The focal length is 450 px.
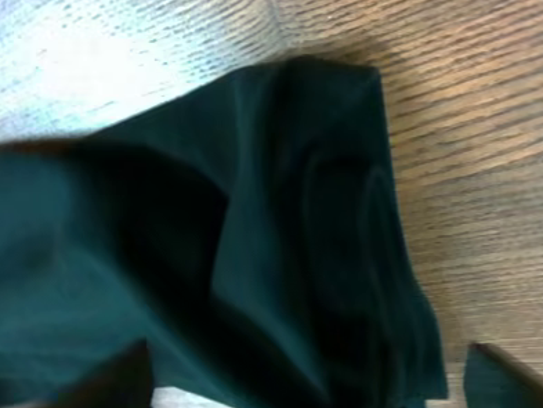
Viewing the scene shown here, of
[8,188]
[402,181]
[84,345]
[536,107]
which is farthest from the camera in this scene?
[84,345]

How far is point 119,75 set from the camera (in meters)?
0.165

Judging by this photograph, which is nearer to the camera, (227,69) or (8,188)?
(227,69)

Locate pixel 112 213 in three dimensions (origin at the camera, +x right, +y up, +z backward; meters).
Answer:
(-0.058, -0.004, -0.174)

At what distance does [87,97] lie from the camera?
0.572ft

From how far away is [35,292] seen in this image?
205 mm

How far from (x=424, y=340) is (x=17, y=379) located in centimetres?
22.6

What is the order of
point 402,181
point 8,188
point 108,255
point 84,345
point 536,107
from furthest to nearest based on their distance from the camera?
point 84,345, point 8,188, point 108,255, point 402,181, point 536,107

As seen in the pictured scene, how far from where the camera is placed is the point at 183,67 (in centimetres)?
15.4

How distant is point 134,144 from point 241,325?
2.94 inches

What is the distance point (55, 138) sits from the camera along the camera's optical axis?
189 millimetres

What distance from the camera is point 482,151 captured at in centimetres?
12.7

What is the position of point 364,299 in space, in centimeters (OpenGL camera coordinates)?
(3.1, -3.1, -14.5)

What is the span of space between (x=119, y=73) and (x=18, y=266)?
0.103 meters

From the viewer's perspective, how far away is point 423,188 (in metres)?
0.139

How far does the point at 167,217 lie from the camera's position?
6.70 inches

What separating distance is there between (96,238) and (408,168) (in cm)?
11.8

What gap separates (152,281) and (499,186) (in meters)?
0.127

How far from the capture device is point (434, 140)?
13.1cm

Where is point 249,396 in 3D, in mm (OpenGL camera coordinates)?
(-7, -68, -162)

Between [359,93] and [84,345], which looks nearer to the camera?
[359,93]

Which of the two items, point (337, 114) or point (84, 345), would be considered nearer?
point (337, 114)

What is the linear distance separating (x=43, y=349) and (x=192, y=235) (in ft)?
0.401
